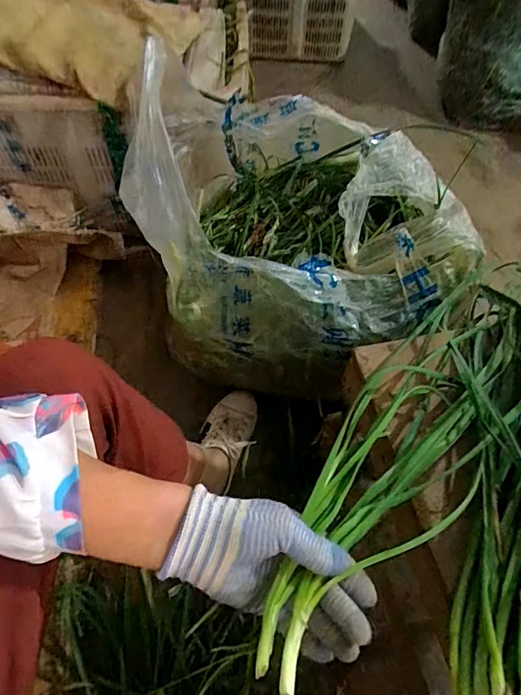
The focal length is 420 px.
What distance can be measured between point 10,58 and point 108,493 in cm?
81.1

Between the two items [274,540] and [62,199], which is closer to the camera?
[274,540]

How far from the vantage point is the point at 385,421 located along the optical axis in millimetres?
380

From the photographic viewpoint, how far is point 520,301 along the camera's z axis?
0.515m

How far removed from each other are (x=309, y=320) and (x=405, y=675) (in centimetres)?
56.7

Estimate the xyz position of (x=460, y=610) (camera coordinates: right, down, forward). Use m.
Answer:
(0.159, 0.209, 0.337)

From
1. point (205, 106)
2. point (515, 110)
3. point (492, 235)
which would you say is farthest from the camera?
point (515, 110)

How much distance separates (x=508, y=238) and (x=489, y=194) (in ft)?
0.533

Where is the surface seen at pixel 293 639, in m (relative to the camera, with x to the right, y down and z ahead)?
(0.022, 0.193, 0.280)

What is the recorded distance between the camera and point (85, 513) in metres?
0.291

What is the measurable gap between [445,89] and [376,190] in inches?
47.31

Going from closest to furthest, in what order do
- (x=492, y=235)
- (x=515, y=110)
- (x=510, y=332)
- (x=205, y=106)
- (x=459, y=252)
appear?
(x=510, y=332), (x=459, y=252), (x=205, y=106), (x=492, y=235), (x=515, y=110)

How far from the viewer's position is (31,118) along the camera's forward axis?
80.8cm

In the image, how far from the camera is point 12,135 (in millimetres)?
824

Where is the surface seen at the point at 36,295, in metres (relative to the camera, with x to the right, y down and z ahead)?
(-0.508, -0.119, 0.960)

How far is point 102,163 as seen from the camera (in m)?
0.886

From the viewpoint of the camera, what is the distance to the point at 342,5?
1.569 metres

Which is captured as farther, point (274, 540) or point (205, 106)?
point (205, 106)

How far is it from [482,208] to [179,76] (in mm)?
942

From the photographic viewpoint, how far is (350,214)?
686mm

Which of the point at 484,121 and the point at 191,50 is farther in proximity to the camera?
the point at 484,121

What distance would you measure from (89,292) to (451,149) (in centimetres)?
122.1

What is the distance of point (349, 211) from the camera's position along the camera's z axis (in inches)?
26.91
